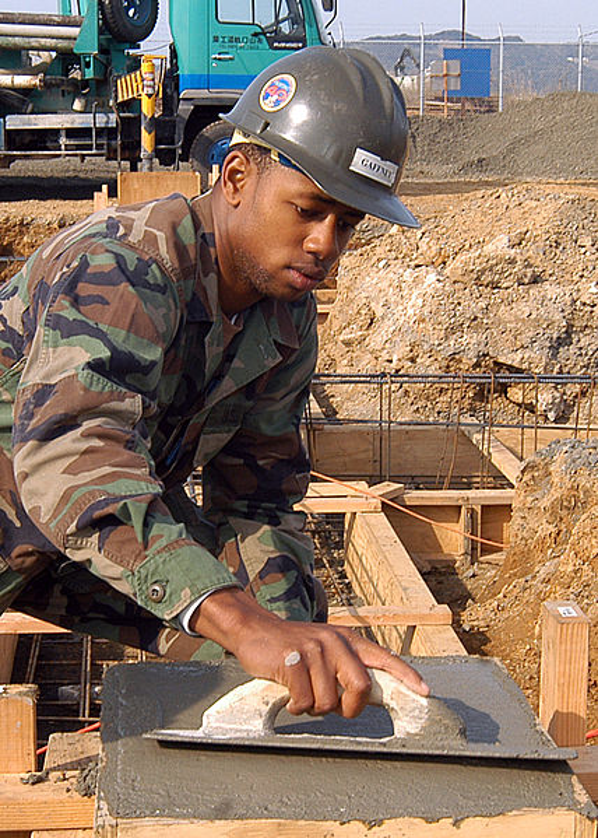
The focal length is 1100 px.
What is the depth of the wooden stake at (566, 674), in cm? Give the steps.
Endpoints: (565, 601), (565, 747)
Physical size ≈ 28.2 cm
Size in the image = 747 - 601 = 146 px
Depth = focal length · physical size / size in the image = 1100 · 28.2 / 146 = 212.5 cm
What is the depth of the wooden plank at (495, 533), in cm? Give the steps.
Endpoints: (494, 505), (494, 552)
Physical size ≈ 24.5 cm
Size in the image = 552 - 505 = 47 px
Depth = focal length · physical size / size in the image = 1100 · 24.5 / 47 = 573.4 cm
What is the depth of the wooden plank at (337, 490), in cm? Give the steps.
Endpoints: (308, 489), (369, 489)
Physical size ≈ 30.1 cm
Size in the image = 369 - 308 = 61 px
Depth = focal length · physical size / size in the image = 1100 · 30.1 / 61 = 542.8 cm
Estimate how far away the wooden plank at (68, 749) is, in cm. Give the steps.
Endpoints: (46, 753), (99, 750)
Physical size ≈ 11.2 cm
Size in the image = √((99 - 46)² + (753 - 750)²) = 53 px
Depth = focal length · physical size / size in the image = 1100 · 11.2 / 53 = 232.5 cm
